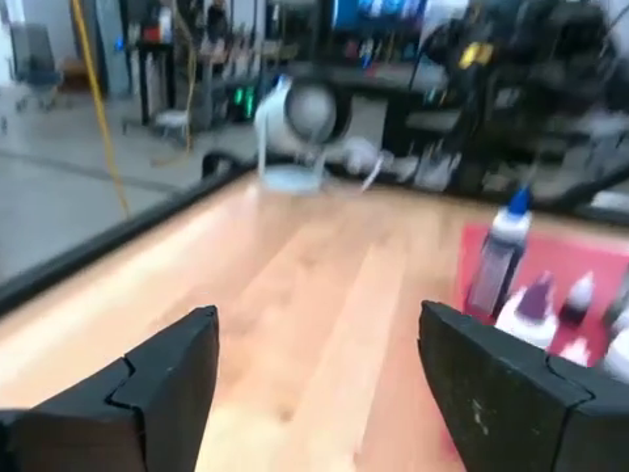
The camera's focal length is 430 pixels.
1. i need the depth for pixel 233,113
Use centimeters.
376.2 centimeters
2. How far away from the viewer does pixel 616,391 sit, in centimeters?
6.5 centimeters
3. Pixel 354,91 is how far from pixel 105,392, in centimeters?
105.5 centimeters
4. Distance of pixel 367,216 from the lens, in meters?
0.592 meters
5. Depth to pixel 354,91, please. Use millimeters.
1039 millimeters
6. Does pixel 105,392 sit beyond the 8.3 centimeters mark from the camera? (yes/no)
No
